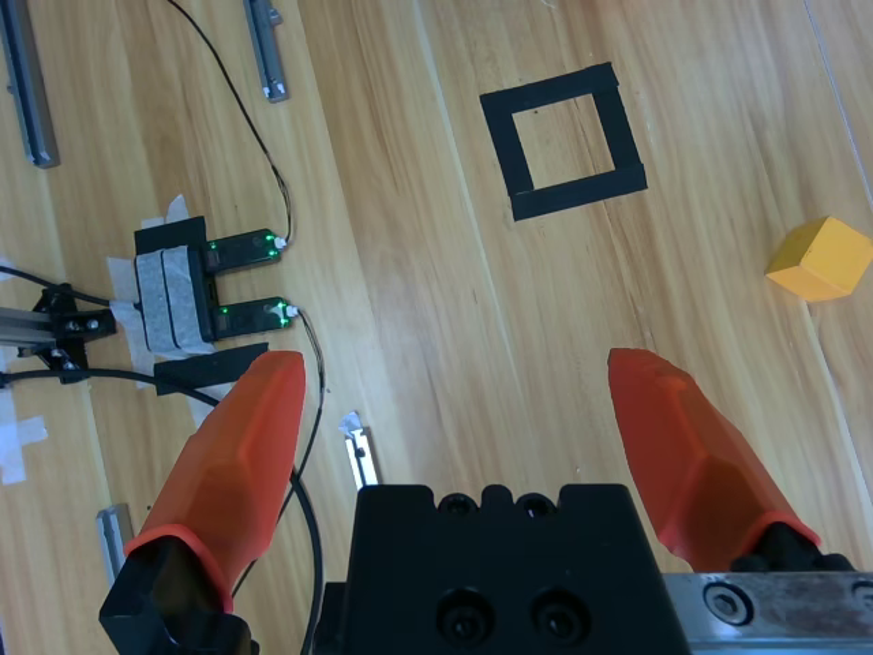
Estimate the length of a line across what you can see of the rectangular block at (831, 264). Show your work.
Real size ≈ 5.4 cm
Edges: (786, 238), (859, 281)
Size in pixels = √((859 - 786)² + (281 - 238)²) = 85 px
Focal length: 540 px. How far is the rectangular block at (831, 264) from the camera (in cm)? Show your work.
Distance = focal length × real size / size in pixels = 540 × 5.4 / 85 = 34.3 cm
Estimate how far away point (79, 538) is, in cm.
39.3
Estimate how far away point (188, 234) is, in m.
0.405
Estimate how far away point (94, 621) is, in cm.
38.8
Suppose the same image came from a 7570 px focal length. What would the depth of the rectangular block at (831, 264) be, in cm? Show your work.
Distance = focal length × real size / size in pixels = 7570 × 5.4 / 85 = 480.9 cm
